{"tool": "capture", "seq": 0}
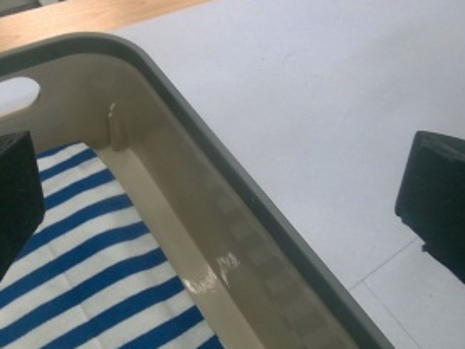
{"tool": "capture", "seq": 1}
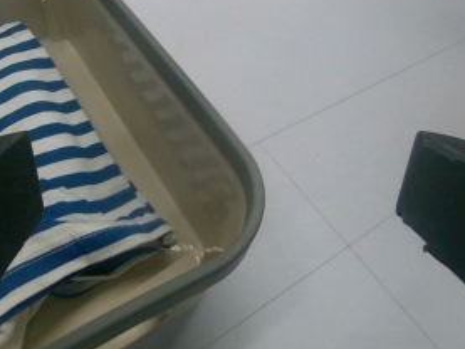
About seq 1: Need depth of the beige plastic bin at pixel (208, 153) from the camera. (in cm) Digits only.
16.2
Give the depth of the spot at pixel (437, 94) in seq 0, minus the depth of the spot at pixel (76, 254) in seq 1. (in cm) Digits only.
19.0
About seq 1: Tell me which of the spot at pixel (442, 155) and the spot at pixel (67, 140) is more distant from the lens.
spot at pixel (67, 140)
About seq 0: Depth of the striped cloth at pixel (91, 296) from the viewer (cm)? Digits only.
17.3
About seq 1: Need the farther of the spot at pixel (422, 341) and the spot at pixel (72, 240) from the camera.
spot at pixel (422, 341)
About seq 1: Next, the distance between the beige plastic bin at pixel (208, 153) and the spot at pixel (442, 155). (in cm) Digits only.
9.9
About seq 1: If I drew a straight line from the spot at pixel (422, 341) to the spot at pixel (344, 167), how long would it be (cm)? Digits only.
11.5
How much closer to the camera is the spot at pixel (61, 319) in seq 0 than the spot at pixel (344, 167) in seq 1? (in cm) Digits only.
9.9
